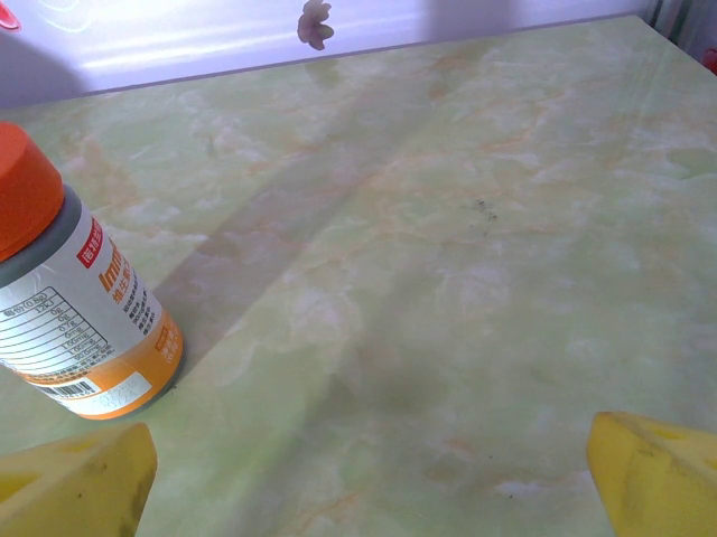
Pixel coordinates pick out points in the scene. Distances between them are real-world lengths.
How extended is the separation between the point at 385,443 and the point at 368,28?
0.36 meters

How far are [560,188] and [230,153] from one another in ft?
0.70

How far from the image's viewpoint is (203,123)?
337 millimetres

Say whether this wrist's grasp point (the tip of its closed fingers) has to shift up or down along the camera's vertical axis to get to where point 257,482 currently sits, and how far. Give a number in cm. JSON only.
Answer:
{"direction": "down", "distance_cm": 4.1}

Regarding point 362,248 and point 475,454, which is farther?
point 362,248

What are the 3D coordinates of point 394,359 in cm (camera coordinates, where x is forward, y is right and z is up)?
(18.3, 1.4, -3.8)

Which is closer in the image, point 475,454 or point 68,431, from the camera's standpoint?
point 475,454

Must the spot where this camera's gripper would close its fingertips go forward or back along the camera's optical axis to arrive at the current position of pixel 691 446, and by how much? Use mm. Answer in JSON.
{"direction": "back", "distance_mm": 20}

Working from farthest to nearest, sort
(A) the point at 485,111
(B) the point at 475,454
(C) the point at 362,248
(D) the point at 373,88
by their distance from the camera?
(D) the point at 373,88
(A) the point at 485,111
(C) the point at 362,248
(B) the point at 475,454

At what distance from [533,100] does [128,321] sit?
29.0 cm

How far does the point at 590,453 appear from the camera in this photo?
0.09 metres

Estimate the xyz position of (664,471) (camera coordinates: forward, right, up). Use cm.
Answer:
(7.1, 5.0, -3.3)

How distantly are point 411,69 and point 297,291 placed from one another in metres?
0.24

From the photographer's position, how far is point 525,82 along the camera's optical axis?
32.4 centimetres

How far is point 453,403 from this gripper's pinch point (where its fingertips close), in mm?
84

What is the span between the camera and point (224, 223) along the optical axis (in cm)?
25.5

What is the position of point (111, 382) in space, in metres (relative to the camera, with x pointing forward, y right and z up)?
(0.159, -0.092, -0.042)

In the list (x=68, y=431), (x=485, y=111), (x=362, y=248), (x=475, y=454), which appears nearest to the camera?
(x=475, y=454)

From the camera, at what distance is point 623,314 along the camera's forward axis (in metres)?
0.18

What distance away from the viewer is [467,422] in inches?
6.41

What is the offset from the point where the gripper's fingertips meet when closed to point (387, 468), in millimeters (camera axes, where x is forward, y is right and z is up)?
(62, 7, -35)

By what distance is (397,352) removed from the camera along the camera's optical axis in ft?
0.61

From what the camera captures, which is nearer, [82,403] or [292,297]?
[82,403]

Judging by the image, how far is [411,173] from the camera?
266 mm

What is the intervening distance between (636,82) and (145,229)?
0.35m

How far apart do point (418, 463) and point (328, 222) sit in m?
0.14

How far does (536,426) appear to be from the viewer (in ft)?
0.52
